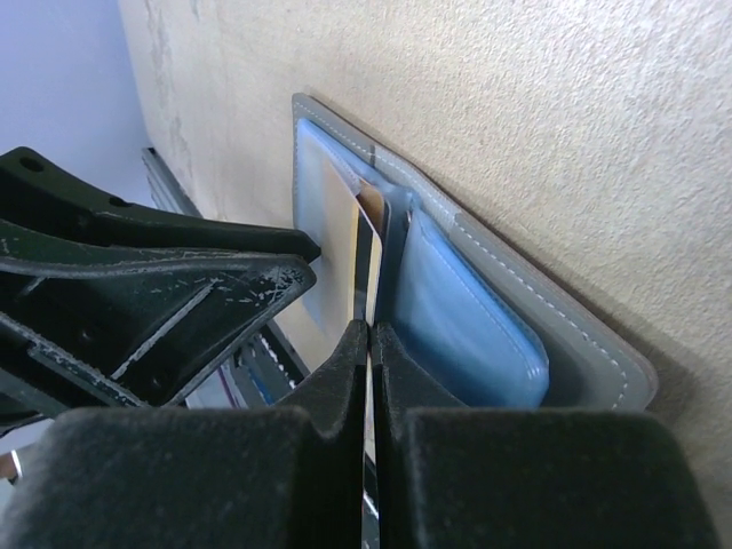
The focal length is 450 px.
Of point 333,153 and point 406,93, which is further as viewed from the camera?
point 333,153

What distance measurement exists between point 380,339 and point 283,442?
0.294ft

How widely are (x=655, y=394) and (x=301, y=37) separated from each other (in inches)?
6.45

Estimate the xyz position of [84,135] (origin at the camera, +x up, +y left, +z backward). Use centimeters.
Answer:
(18.8, 37.5, -57.5)

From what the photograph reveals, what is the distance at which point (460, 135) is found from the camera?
0.114 metres

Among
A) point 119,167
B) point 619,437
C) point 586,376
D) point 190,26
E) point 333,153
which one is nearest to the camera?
point 619,437

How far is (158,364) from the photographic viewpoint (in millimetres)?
171

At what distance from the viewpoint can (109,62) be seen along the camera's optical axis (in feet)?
1.804

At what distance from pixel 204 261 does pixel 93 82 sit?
0.548 m

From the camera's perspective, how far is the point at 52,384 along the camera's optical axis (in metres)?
0.156

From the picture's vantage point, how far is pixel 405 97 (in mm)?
128

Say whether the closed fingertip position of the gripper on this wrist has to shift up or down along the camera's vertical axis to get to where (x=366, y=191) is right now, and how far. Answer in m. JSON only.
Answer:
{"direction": "up", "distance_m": 0.044}

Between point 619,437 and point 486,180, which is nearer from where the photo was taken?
point 619,437

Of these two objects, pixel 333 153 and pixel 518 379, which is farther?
pixel 333 153

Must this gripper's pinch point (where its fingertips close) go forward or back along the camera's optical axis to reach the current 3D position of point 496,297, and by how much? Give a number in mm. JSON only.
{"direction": "back", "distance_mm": 38}

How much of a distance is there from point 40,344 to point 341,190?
0.111m

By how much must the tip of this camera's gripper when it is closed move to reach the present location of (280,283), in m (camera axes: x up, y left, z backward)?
(0.015, 0.032, -0.013)

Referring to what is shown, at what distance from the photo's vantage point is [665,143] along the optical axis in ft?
0.244

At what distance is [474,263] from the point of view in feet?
0.386

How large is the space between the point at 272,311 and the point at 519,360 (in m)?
0.096

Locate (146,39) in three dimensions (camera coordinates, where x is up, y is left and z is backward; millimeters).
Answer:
(230, 216, -424)

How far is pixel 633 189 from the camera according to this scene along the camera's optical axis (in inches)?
3.19

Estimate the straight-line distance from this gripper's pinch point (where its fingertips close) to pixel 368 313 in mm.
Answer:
8

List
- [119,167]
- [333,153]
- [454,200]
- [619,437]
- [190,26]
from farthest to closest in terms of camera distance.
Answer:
[119,167] > [190,26] > [333,153] > [454,200] > [619,437]

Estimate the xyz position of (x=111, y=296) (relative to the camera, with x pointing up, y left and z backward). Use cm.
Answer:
(-0.6, 9.1, -15.5)

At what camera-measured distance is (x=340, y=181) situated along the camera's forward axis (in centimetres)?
15.4

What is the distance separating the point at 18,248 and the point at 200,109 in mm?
219
